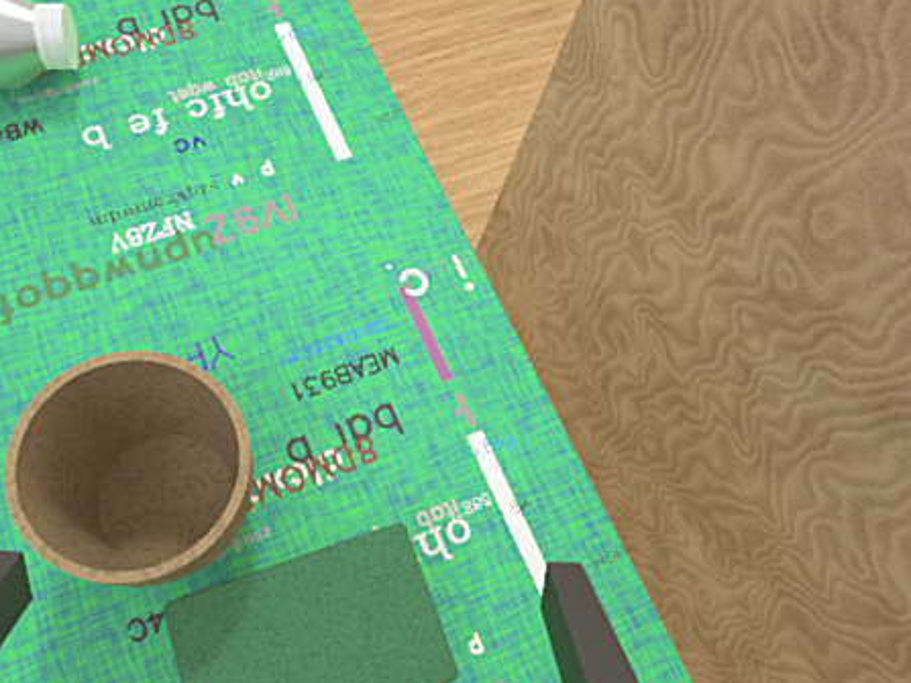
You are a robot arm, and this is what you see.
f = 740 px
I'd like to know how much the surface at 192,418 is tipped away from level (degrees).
approximately 79 deg
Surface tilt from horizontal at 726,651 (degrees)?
approximately 90 deg
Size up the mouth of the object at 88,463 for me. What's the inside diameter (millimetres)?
approximately 77 mm
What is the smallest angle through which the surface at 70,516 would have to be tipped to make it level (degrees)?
approximately 81 deg
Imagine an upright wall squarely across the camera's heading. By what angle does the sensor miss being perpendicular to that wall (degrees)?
approximately 25 deg
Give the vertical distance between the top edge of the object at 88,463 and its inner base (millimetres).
approximately 73 mm
